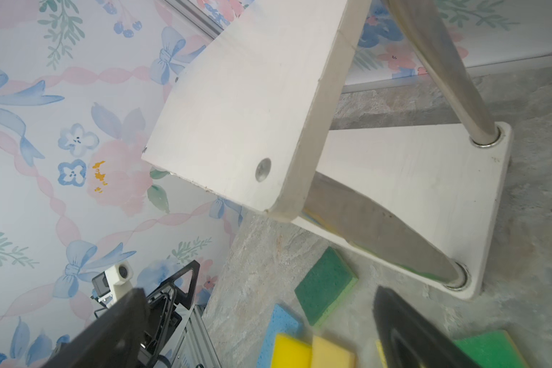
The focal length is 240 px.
Align with the bright yellow sponge seen at <291, 357>: left or right? -> right
how far ahead along the gripper direction is the bright yellow sponge seen at <291, 357>
Use metres. -> 0.172
Based on the wrist camera, what up or down move of the end effector aligns it with the bright yellow sponge seen at <291, 357>? Use metres. -> down by 0.385
